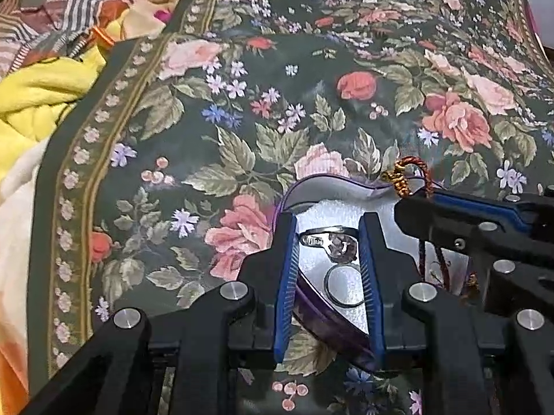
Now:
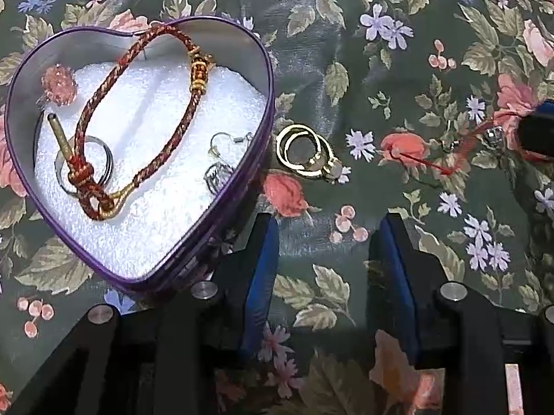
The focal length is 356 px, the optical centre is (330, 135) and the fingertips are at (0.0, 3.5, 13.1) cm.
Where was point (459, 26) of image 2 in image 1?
[551, 170]
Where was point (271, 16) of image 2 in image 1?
[440, 167]
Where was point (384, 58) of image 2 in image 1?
[510, 201]
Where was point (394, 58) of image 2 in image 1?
[515, 200]
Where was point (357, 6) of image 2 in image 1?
[494, 161]
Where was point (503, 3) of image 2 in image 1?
out of view
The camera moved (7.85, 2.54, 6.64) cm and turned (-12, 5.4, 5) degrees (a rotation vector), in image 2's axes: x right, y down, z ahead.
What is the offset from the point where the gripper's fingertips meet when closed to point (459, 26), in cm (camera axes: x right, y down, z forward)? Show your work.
Match in image 1: (551, 170)
Lens distortion: too large to triangulate
Depth by eye ≈ 19.6 cm
Right of the camera ≈ 7.8 cm
Down from the camera ≈ -6.5 cm
Offset = (right, down, depth) - fingertips = (7.8, -6.5, 19.6) - (0.0, 3.5, 13.1) = (7.8, -10.0, 6.5) cm
Between the fingers? no
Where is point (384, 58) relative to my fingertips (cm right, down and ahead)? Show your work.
Match in image 1: (510, 201)
Lens distortion: too large to triangulate
Depth by eye ≈ 17.0 cm
Right of the camera = (x - centre x) × depth / focal length = (384 - 330) × 17.0 / 356 = 2.6 cm
Down from the camera = (y - centre y) × depth / focal length = (58 - 135) × 17.0 / 356 = -3.7 cm
Offset = (right, down, depth) - fingertips = (2.6, -3.7, 17.0) - (0.0, 3.5, 13.1) = (2.6, -7.2, 3.9) cm
Between the fingers? no
